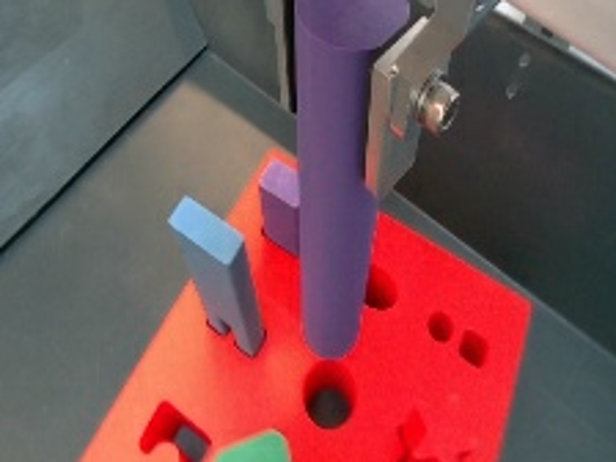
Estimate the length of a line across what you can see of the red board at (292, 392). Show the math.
Real span ≈ 23.9 cm
Edges: (148, 353), (498, 450)
Apparent span = √((498 - 148)² + (450 - 353)²) = 363 px
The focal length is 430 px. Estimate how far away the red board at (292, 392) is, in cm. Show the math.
Depth = focal length × real span / apparent span = 430 × 23.9 / 363 = 28.3 cm
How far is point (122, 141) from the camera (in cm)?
44.1
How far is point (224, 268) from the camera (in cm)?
21.9
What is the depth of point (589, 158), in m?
0.306
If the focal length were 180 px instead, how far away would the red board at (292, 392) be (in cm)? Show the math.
Depth = focal length × real span / apparent span = 180 × 23.9 / 363 = 11.9 cm
